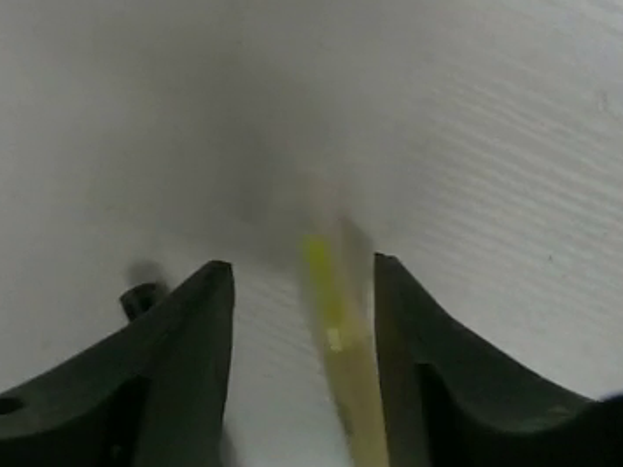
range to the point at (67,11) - 14.6 cm
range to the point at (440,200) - 15.2 cm
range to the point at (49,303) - 17.5 cm
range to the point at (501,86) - 14.1 cm
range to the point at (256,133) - 15.2 cm
